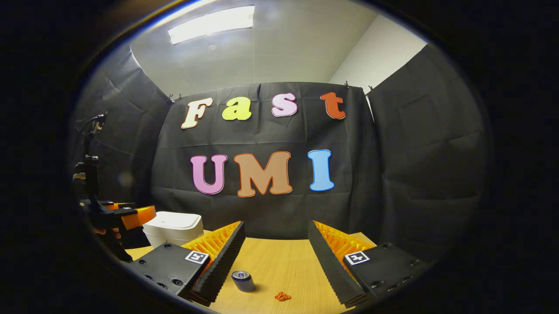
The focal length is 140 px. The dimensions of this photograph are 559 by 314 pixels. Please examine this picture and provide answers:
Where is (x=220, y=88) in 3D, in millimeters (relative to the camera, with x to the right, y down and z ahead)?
(-503, -875, 1056)

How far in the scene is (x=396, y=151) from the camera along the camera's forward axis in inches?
25.99

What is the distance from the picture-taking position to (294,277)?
1.295ft

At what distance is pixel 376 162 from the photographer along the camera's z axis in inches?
31.60

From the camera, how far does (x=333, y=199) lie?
79.2cm

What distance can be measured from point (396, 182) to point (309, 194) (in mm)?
571

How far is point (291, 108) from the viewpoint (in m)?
0.962

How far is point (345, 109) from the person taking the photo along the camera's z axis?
0.949 metres

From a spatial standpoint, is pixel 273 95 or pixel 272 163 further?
pixel 273 95

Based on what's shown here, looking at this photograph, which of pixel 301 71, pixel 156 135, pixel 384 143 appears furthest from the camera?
pixel 301 71

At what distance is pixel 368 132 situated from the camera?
85.8 cm

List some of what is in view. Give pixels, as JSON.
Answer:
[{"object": "little orange crumpled scrap", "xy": [282, 296]}, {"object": "small silver pop can", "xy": [243, 280]}]

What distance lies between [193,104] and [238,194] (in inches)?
40.20

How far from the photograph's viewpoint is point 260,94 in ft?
3.350

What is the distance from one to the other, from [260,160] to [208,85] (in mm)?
2269

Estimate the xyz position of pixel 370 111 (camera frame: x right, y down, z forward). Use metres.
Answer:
(0.839, -0.594, 0.947)

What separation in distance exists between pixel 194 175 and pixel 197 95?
91.1cm
